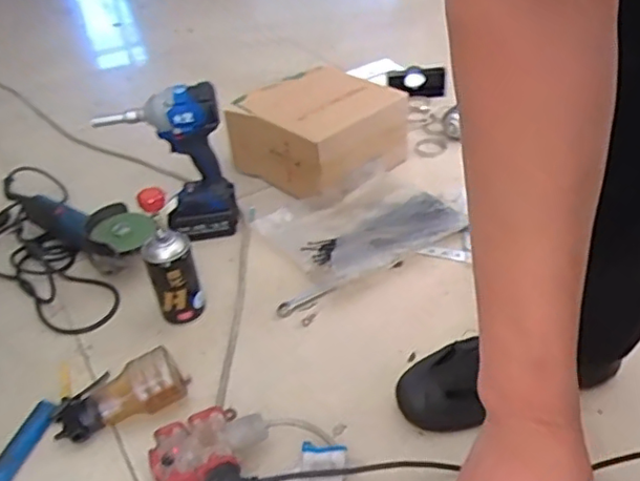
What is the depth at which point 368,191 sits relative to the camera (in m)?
1.123

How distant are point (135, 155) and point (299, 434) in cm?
76.0

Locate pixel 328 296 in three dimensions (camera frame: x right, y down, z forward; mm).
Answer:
(13, 82, 910)

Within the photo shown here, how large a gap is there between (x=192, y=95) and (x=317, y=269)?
31.4 cm

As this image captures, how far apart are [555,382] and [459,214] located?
0.675 m

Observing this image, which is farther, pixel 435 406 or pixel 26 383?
pixel 26 383

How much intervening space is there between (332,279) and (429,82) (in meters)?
0.681

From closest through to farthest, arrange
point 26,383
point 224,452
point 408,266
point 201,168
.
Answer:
point 224,452, point 26,383, point 408,266, point 201,168

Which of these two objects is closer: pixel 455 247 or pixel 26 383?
pixel 26 383

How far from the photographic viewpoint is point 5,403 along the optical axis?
0.802 meters

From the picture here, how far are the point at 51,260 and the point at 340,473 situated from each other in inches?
24.50

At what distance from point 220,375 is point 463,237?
0.429 meters

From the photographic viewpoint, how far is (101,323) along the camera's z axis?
35.36 inches

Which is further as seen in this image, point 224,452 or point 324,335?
point 324,335

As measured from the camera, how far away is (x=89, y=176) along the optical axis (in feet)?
3.881

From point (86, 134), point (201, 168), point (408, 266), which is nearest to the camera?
point (408, 266)

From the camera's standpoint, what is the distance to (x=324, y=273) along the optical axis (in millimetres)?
935

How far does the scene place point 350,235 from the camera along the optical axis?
97.4 cm

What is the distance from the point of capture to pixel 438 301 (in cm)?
89.1

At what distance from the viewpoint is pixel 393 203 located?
104.8 centimetres

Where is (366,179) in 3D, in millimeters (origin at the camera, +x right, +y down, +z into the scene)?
(83, -110, 1116)

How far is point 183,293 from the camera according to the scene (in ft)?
2.809

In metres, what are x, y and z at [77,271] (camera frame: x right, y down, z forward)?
(-0.390, 0.050, 1.003)
